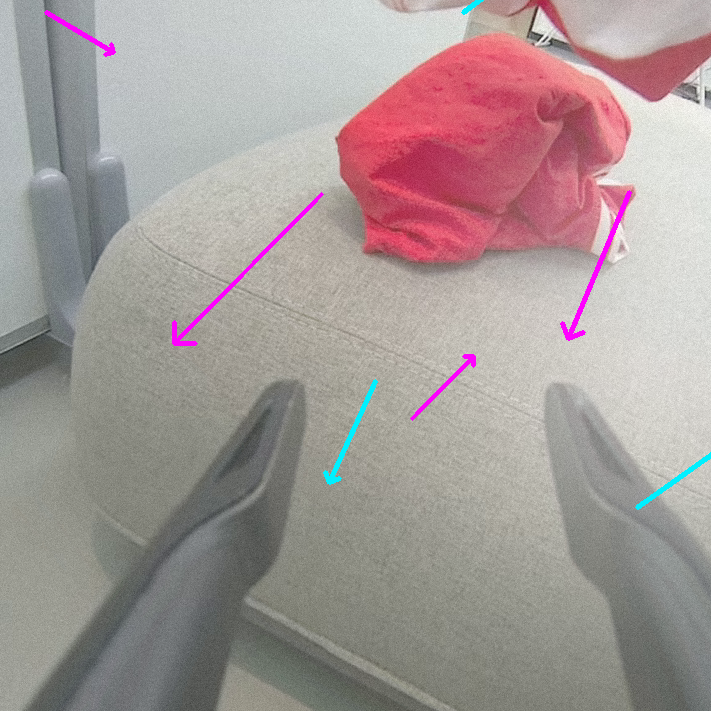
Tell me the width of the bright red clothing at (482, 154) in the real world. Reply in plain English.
About 16.4 centimetres.

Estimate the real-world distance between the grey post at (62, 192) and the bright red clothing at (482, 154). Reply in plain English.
About 45.6 centimetres, straight-line.

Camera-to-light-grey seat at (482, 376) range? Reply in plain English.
30.1 centimetres from the camera.

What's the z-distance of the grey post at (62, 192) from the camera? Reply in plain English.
The grey post at (62, 192) sits about 56.6 centimetres away.

